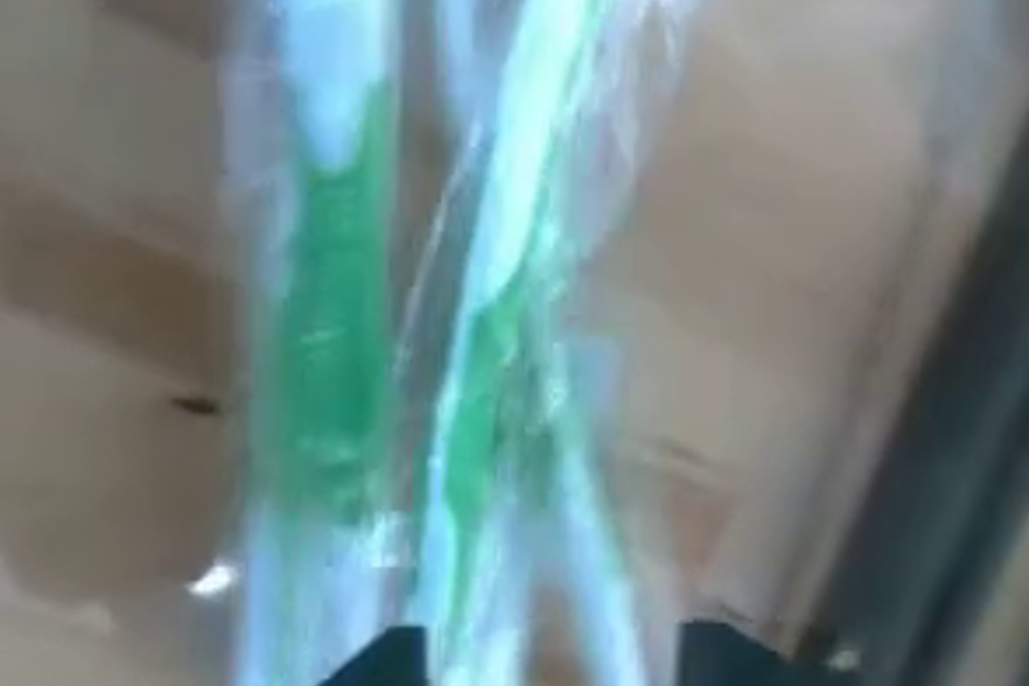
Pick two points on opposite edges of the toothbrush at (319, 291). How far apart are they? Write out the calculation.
Actual span ≈ 2.0 cm
Edge pixels: (253, 290), (389, 294)
Span in pixels = √((389 − 253)² + (294 − 290)²) = 136 px
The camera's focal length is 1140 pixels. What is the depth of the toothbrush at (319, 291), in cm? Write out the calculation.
Depth = focal length × actual span / span in pixels = 1140 × 2.0 / 136 = 16.8 cm
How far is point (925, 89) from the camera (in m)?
0.198
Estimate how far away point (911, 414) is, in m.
0.204
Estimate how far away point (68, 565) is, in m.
0.165
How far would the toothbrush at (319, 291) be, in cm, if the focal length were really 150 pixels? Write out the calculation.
Depth = focal length × actual span / span in pixels = 150 × 2.0 / 136 = 2.2 cm
